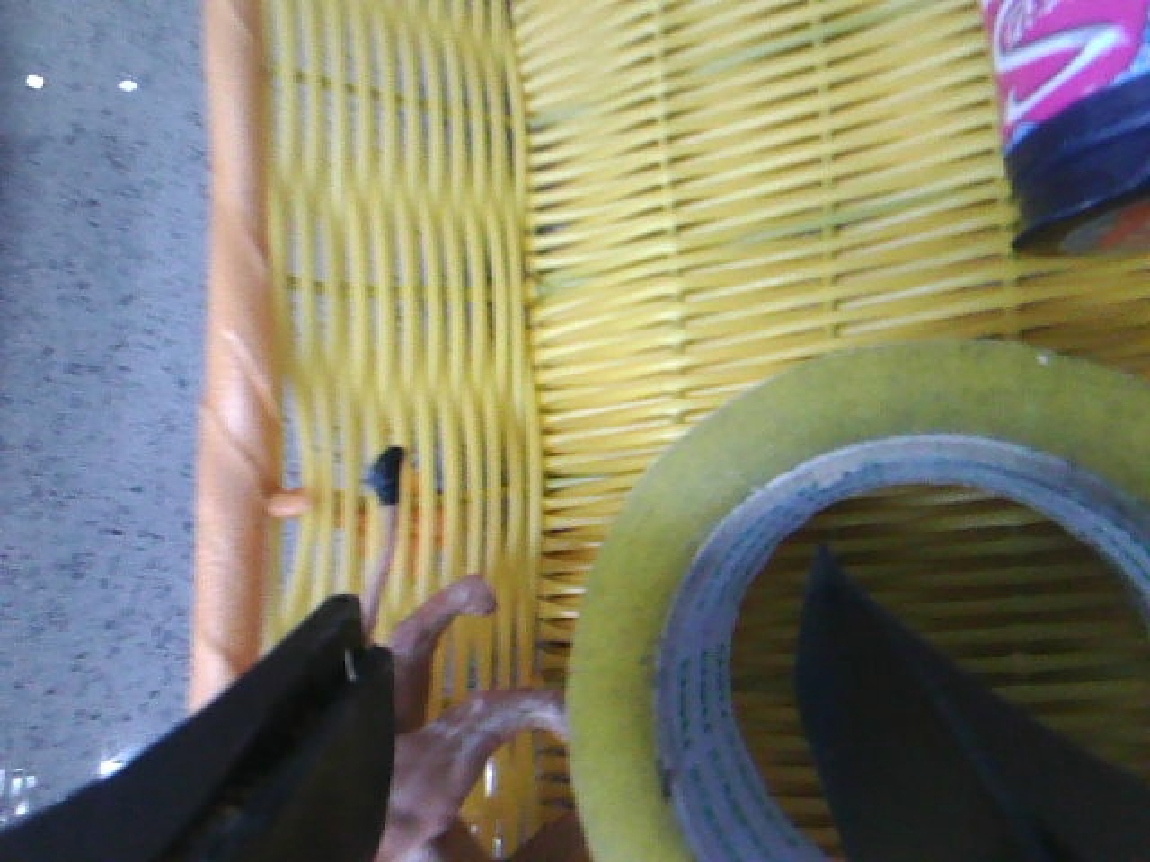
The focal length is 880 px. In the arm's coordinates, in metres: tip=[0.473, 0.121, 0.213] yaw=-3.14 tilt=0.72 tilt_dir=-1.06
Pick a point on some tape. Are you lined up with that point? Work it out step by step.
Tape: at (629, 593)
Where the gripper would land, going straight down: (660, 649)
Offset right in the picture ≈ -0.004 m
Offset up in the picture ≈ 0.009 m
Picture right, in the arm's axes = (cos(yaw), sin(yaw)) = (cos(-3.14), sin(-3.14)) = (-1.000, -0.002)
Picture up, in the arm's axes = (-sin(yaw), cos(yaw)) = (0.002, -1.000)
Move = offset right * picture right + offset up * picture up = -0.004 * (-1.000, -0.002) + 0.009 * (0.002, -1.000) = (0.004, -0.009) m
New position = tip + move = (0.473, 0.121) + (0.004, -0.009) = (0.477, 0.112) m
Distance to move = sqrt(0.004^2 + (-0.009)^2) = 0.010 m
Lined up (within 0.02 m)? 0.010 < 0.02, so yes
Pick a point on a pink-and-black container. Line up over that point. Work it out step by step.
Pink-and-black container: at (1079, 108)
Where the gripper would land, going straight down: (660, 649)
Offset right in the picture ≈ 0.070 m
Offset up in the picture ≈ 0.082 m
Picture right, in the arm's axes = (cos(yaw), sin(yaw)) = (cos(-3.14), sin(-3.14)) = (-1.000, -0.002)
Picture up, in the arm's axes = (-sin(yaw), cos(yaw)) = (0.002, -1.000)
Move = offset right * picture right + offset up * picture up = 0.070 * (-1.000, -0.002) + 0.082 * (0.002, -1.000) = (-0.070, -0.082) m
New position = tip + move = (0.473, 0.121) + (-0.070, -0.082) = (0.403, 0.039) m
Distance to move = sqrt((-0.070)^2 + (-0.082)^2) = 0.108 m
Already lined up (within 0.02 m)? 0.108 >= 0.02, so no
